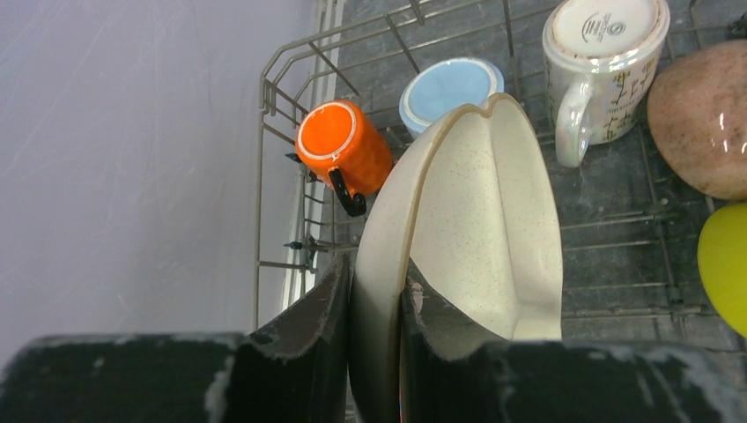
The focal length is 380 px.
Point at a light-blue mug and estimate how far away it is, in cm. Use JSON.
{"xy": [460, 81], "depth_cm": 37.0}
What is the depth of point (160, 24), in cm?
39.1
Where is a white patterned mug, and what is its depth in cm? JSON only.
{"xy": [602, 34], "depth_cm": 28.8}
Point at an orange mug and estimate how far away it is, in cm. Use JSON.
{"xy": [343, 150], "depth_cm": 38.6}
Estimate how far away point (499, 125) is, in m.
0.194
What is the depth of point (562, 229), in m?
0.417
